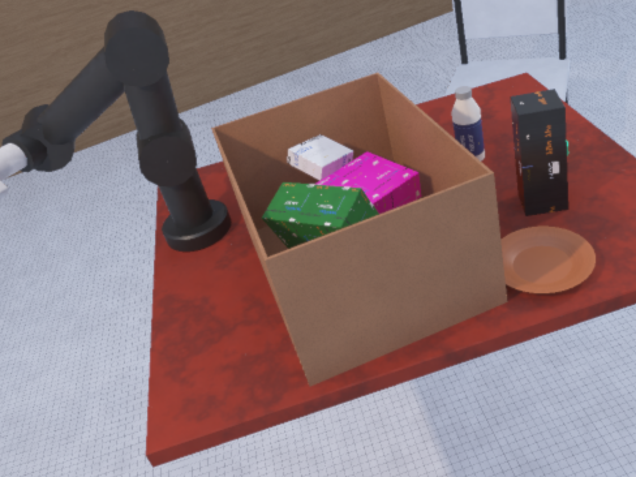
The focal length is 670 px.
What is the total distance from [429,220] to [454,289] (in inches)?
4.97

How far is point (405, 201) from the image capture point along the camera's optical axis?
1.033m

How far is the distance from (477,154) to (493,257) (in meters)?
0.394

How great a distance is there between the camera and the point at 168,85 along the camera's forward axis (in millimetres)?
1092

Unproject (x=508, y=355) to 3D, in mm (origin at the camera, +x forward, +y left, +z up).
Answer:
(1989, -573, -350)

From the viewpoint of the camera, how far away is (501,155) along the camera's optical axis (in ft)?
4.060

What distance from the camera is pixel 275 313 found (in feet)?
3.409

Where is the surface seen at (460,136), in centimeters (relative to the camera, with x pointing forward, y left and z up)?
(121.0, -26.5, 18.9)

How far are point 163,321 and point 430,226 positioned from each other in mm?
488

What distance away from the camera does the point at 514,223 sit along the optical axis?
1.071 metres

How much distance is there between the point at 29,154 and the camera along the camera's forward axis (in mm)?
1213

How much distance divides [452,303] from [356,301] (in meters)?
0.145

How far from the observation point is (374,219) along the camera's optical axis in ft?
2.605

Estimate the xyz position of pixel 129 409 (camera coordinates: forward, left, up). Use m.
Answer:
(2.200, 0.590, -0.537)

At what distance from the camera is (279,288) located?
2.645 ft

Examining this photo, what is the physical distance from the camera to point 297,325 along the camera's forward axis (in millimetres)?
845

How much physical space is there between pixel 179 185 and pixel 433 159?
17.61 inches

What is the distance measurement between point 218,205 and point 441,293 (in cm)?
53.1
